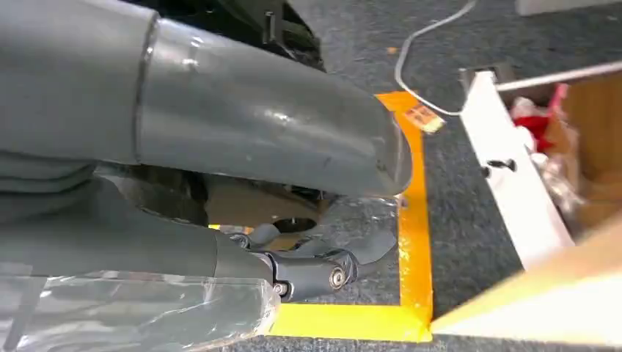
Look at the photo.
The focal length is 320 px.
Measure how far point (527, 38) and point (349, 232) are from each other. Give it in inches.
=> Best guess: 30.0 inches.
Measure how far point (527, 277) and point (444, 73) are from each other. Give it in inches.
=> Best guess: 32.9 inches.
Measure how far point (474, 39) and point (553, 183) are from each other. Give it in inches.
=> Best guess: 21.9 inches.
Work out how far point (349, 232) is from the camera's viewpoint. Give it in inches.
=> Around 28.2 inches.
